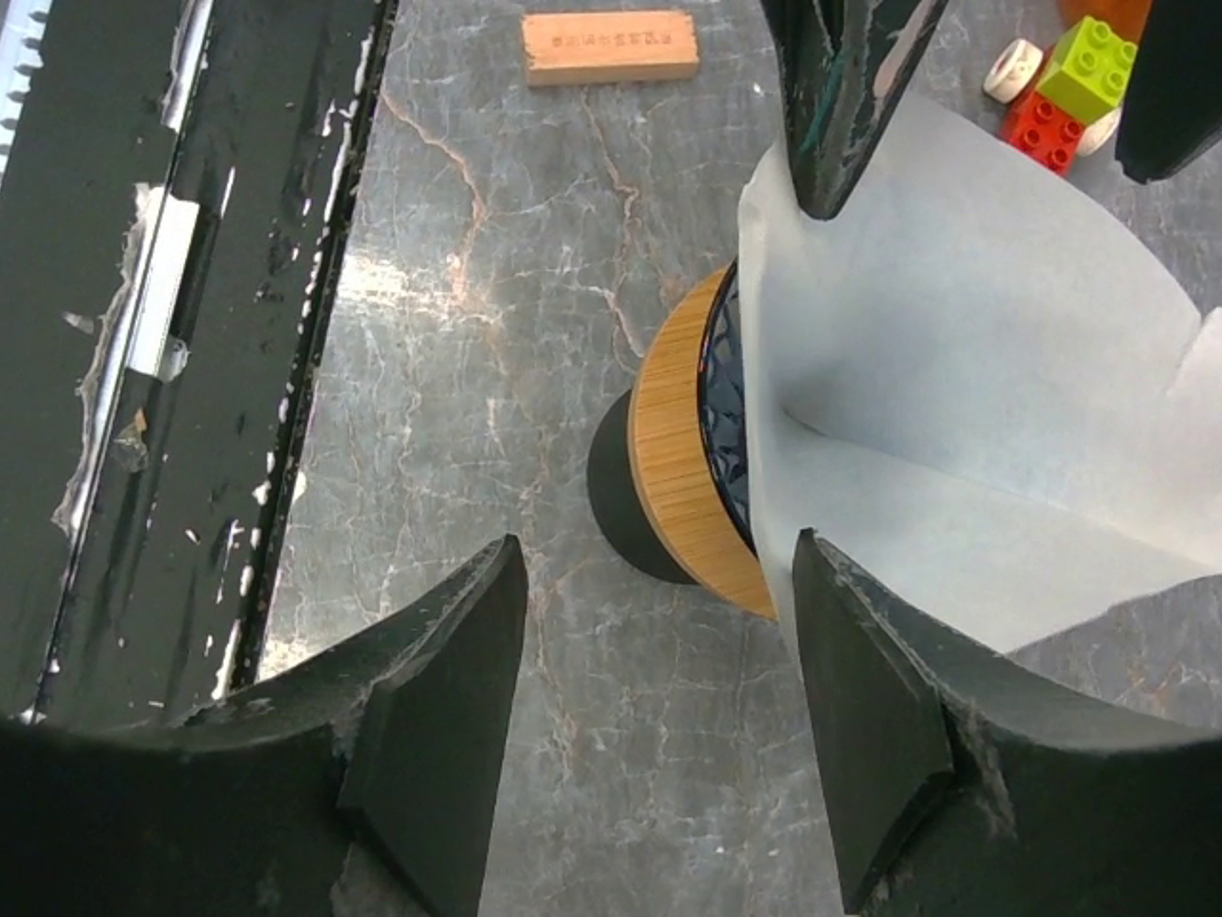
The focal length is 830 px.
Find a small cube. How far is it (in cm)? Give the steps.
Position in the image: (1043, 132)
Opposite edges: (1009, 109), (1074, 150)
Span in the image = √((1074 − 1009)² + (150 − 109)²) = 77 px
Physical span ≈ 3.5 cm
Distance from the camera = focal length × physical span / span in the image = 830 × 3.5 / 77 = 37.7 cm
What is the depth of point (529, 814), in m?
0.329
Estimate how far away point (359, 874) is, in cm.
7.0
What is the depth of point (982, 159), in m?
0.155
